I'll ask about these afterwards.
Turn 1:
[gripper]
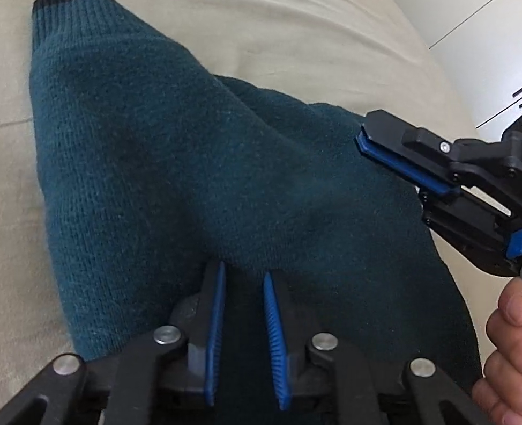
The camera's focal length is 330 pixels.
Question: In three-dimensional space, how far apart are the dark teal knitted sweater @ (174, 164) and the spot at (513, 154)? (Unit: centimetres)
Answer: 14.4

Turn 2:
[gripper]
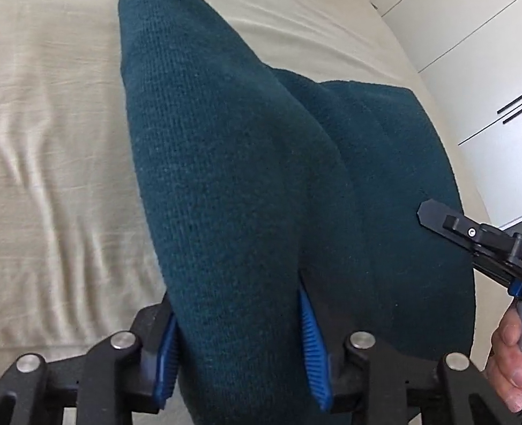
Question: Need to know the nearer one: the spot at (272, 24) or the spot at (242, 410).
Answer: spot at (242, 410)

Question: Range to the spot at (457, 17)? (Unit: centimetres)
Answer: 142.5

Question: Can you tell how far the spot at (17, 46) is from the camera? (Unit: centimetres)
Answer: 18.5

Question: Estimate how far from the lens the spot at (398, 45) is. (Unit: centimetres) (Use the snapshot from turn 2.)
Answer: 106.9

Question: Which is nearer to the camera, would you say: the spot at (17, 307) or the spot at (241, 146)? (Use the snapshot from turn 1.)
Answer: spot at (17, 307)

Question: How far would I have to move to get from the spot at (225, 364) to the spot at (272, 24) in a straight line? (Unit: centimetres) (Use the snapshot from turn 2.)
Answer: 51.1

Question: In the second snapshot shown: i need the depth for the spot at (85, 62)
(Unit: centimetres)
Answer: 22.6

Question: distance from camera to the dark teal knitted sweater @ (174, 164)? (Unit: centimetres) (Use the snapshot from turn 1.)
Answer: 11.9

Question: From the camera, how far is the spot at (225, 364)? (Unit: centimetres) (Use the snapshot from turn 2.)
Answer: 8.7

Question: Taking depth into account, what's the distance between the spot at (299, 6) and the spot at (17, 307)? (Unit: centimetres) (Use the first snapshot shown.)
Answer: 39.6

